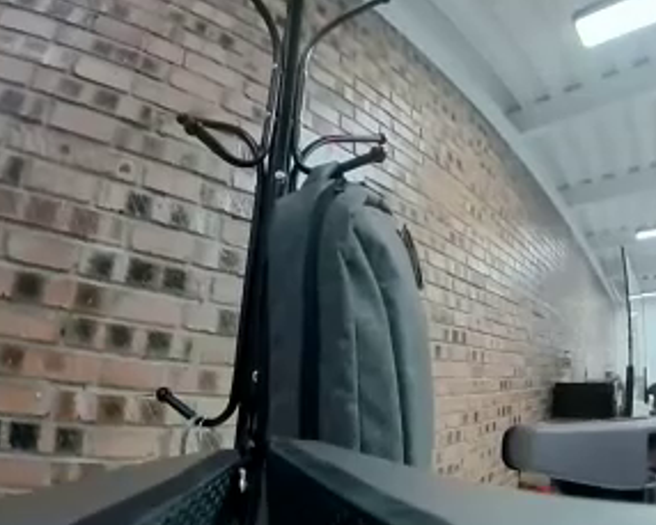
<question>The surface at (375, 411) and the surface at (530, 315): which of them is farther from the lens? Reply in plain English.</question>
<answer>Farther: the surface at (530, 315)</answer>
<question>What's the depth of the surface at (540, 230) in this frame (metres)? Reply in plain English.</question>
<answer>2.41 meters.</answer>
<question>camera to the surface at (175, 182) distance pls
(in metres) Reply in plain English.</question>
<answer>0.60 meters or so.</answer>
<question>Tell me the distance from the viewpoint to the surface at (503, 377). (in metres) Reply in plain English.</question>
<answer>Estimated at 1.61 meters.</answer>
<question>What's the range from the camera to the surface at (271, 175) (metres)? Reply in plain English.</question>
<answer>Roughly 0.42 meters.</answer>
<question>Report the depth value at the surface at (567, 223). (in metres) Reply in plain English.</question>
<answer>Estimated at 3.35 meters.</answer>
